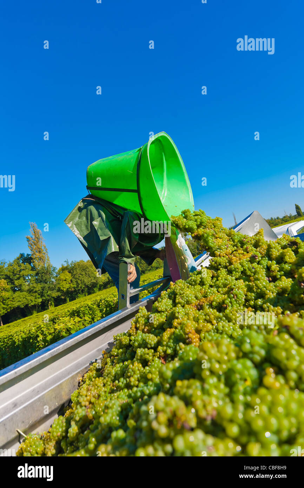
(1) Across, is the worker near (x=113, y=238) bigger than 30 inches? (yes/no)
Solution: no
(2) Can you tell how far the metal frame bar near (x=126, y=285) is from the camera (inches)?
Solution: 59.9 inches, roughly.
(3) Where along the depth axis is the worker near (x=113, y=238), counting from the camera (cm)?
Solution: It's roughly 162.9 centimetres from the lens.
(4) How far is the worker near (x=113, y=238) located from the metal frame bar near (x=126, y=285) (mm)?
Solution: Estimated: 301 millimetres.
